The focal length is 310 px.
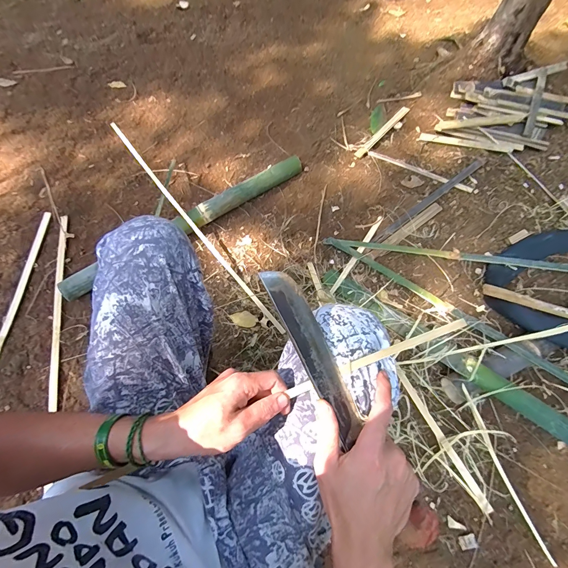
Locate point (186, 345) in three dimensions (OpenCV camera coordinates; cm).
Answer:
(-14.0, 8.9, 44.8)

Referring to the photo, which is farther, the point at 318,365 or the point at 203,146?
the point at 203,146

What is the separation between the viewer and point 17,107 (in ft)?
3.91

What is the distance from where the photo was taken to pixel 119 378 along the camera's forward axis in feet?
1.32

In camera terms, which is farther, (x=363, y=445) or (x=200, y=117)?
(x=200, y=117)

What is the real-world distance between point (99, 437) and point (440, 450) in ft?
2.22

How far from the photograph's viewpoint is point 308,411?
0.35 meters

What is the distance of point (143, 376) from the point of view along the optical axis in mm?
411

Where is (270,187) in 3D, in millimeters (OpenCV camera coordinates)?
(-42, -296, 959)

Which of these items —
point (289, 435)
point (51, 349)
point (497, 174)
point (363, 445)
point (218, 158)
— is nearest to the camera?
point (363, 445)

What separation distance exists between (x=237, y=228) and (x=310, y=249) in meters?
0.23

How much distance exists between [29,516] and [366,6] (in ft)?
6.28

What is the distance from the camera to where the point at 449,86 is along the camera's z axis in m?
1.00

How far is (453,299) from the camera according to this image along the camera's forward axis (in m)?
0.82

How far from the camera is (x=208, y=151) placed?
1081 mm

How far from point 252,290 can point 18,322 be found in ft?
2.06

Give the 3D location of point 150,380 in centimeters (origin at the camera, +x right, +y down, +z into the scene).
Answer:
(-17.7, 12.8, 41.6)

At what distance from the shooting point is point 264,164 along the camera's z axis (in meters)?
1.04

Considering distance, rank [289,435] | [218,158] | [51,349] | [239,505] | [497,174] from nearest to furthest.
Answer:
[289,435] → [239,505] → [51,349] → [497,174] → [218,158]

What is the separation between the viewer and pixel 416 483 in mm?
307

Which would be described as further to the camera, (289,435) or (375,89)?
(375,89)

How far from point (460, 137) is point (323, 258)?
22.39 inches

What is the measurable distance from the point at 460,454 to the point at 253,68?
4.757 ft
